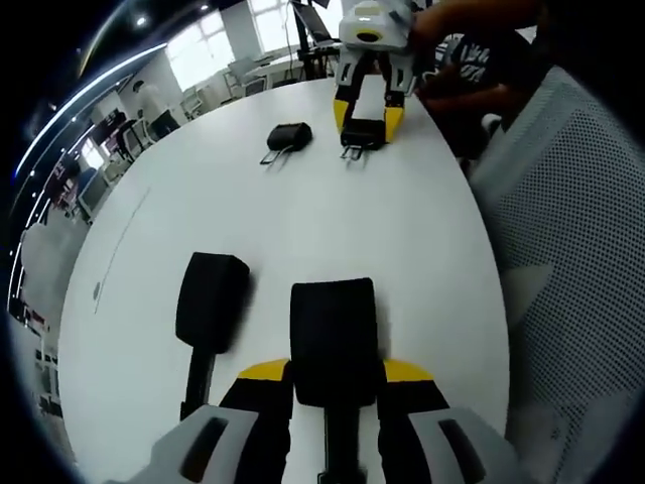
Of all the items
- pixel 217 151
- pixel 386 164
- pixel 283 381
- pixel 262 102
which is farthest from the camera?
pixel 262 102

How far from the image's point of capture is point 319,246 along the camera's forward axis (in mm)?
173

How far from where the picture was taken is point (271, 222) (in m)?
0.195

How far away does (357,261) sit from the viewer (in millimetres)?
162

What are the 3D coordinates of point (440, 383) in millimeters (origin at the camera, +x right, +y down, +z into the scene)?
(70, 82, 109)

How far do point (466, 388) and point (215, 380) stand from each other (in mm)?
183

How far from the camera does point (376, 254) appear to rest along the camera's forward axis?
6.38 inches

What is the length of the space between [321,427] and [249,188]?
9.63 inches

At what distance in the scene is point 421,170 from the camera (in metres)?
0.202

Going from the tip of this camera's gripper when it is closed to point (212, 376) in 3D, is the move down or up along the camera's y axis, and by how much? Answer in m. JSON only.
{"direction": "down", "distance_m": 0.036}

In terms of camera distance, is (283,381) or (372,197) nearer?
(283,381)

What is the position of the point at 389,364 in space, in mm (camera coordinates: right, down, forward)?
(28, 53, 95)

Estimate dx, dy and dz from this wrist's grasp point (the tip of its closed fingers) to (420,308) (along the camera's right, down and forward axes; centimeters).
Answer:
(5.8, -2.4, 2.1)

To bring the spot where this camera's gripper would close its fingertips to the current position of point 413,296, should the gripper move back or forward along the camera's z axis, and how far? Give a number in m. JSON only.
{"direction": "forward", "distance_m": 0.026}

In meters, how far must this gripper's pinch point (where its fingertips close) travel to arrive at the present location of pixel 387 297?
0.055

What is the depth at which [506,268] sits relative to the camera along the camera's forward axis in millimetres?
151

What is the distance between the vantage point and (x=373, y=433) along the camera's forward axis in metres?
0.100

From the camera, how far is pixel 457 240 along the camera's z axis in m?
0.157

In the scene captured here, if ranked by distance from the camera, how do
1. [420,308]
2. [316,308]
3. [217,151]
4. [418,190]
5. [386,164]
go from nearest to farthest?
1. [316,308]
2. [420,308]
3. [418,190]
4. [386,164]
5. [217,151]

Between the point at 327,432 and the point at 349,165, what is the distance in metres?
0.238

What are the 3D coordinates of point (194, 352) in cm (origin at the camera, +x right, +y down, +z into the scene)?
(-11.1, 7.6, 13.4)

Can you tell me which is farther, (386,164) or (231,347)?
(386,164)

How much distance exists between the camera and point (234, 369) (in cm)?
13.3

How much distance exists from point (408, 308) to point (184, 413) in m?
0.199

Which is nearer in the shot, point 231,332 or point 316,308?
point 316,308

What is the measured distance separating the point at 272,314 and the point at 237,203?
0.457 ft
